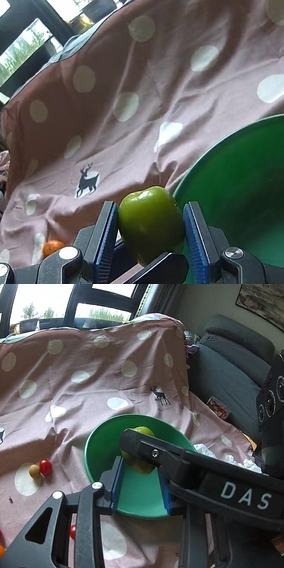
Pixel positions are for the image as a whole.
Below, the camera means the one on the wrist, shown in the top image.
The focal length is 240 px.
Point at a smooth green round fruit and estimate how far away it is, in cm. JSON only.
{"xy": [150, 224], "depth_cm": 10.5}
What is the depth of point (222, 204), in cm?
24.8
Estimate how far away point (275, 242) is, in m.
0.202
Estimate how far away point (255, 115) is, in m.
0.321
